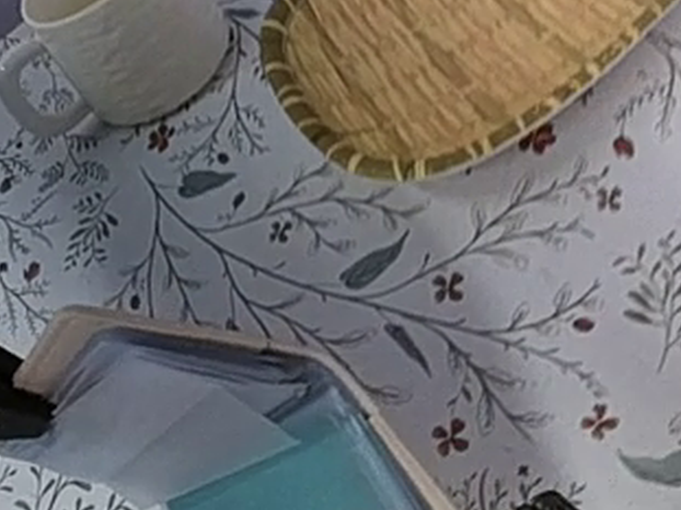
Looking at this photo, what's the depth of the spot at pixel 633,27? 29.0 cm
depth of the spot at pixel 5,316 38.0 cm
The spot at pixel 266,263 vs the spot at pixel 408,480: is the first one nearer the camera? no
Say the depth of the spot at pixel 412,108. 34.2 cm
Of the spot at pixel 618,506 and the spot at pixel 9,392, is the latter farther from the camera? no
